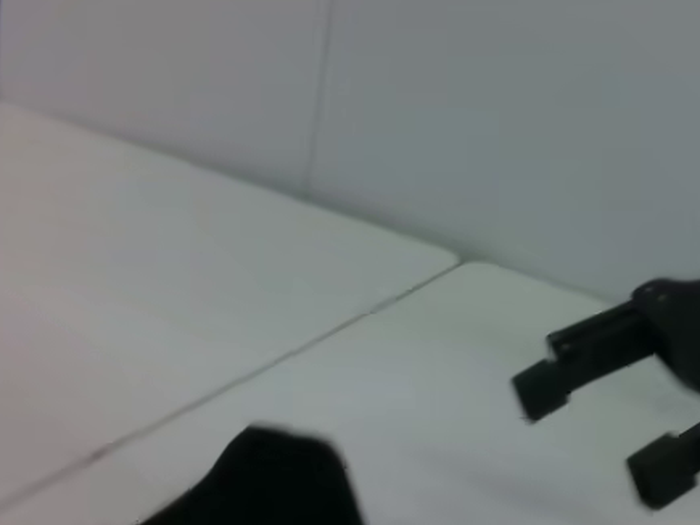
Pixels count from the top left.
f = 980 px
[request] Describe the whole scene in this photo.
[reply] A plain, pale surface made of smooth panels meets an upright grey-white panel behind it, with thin seams where the pieces join. Black parts, probably the gripper's, poke in at the right and bottom edges. The picture is slightly blurry and no loose objects can be seen.
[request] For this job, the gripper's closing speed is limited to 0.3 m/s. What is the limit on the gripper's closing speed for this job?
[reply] 0.3 m/s
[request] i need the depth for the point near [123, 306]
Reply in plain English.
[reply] Estimated at 25 in.
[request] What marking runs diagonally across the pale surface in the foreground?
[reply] A thin dark seam line
